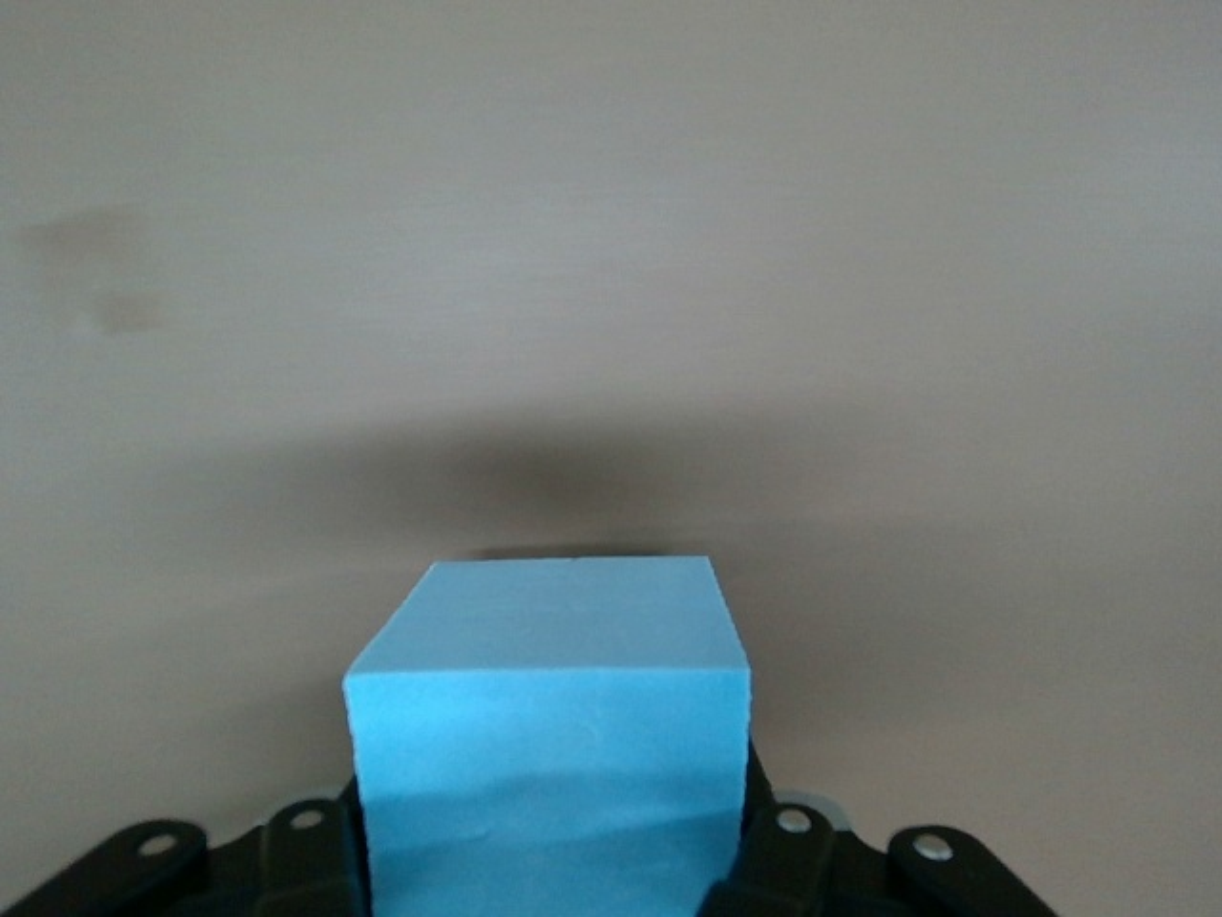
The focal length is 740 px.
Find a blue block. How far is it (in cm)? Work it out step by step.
Location: (548, 711)
Edge pixels: (354, 737), (747, 737)
Size in pixels = 747 - 354 = 393 px
Actual size ≈ 6.0 cm
Distance from the camera = focal length * actual size / size in pixels = 740 * 6.0 / 393 = 11.3 cm
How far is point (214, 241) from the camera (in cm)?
17.1
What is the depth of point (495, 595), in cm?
14.3
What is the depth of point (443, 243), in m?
0.176
